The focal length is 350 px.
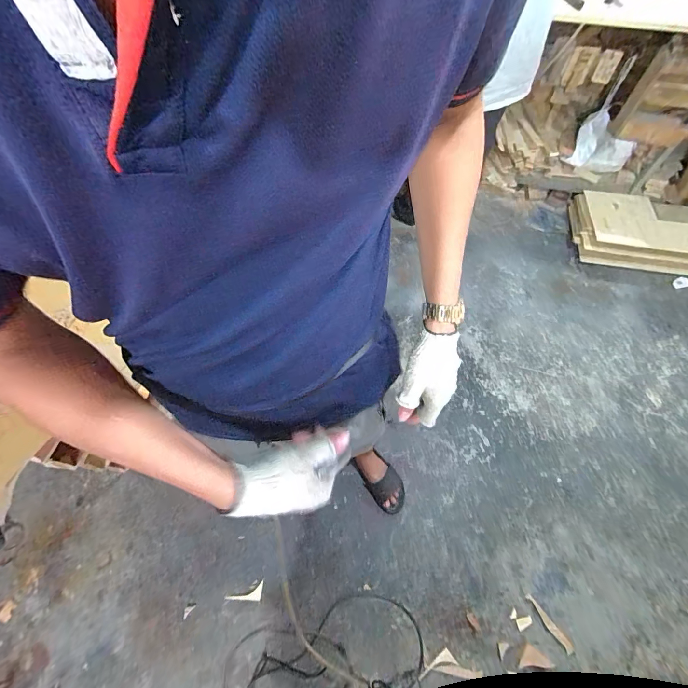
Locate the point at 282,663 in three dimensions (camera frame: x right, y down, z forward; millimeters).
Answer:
(-173, 890, 962)

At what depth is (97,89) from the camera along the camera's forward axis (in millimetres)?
126

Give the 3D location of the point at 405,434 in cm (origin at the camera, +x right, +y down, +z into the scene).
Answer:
(22.4, 32.8, 124.6)

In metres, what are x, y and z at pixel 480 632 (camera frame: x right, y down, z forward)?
(0.383, 0.808, 0.968)

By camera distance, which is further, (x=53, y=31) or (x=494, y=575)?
(x=494, y=575)

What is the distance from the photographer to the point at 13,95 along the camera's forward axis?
0.12 metres

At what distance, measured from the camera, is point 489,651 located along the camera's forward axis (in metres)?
0.94

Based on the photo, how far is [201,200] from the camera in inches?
6.89

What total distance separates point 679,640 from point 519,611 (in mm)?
393

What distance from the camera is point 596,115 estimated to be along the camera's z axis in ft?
4.93

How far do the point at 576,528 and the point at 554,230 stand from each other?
4.220ft

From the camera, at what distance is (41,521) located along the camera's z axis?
3.699 feet

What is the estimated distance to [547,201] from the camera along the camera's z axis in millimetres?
1708

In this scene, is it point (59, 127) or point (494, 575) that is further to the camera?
point (494, 575)

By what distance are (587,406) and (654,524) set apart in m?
0.38

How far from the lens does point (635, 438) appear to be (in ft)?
3.82

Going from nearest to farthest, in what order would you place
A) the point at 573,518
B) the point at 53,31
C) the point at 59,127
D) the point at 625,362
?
the point at 53,31
the point at 59,127
the point at 573,518
the point at 625,362

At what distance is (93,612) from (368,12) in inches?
58.79

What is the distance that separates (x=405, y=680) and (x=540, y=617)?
413mm

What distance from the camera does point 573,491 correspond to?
111.3 cm

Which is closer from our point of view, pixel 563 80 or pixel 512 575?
pixel 512 575

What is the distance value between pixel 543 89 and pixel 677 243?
83.1 cm

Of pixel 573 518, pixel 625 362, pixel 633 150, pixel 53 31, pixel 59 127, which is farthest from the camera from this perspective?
pixel 633 150
